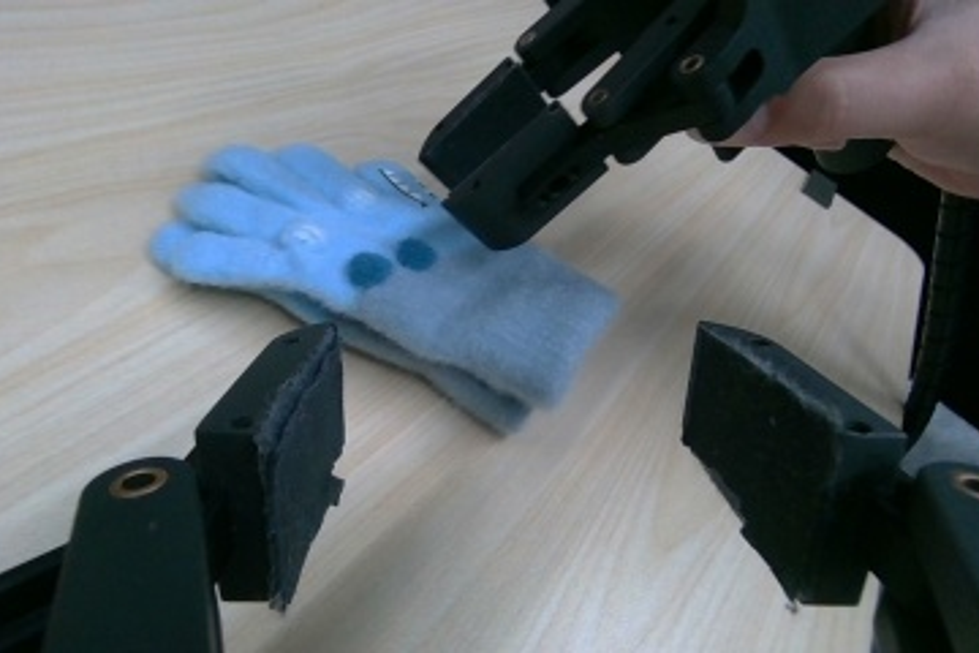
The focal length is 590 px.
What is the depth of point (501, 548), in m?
0.153
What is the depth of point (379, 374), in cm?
17.4
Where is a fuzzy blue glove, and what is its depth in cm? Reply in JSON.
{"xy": [327, 238], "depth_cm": 17.5}
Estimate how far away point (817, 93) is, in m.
0.132
